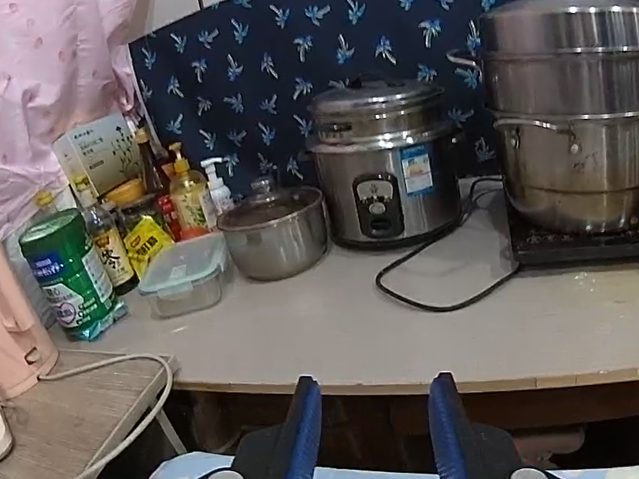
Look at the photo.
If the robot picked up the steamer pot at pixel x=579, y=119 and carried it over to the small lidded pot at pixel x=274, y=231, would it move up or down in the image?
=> down
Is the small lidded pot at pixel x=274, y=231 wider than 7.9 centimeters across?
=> Yes.
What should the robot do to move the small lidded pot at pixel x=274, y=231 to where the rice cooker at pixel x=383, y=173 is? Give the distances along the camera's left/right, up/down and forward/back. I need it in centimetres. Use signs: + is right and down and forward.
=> [+17.4, -8.7, -2.6]
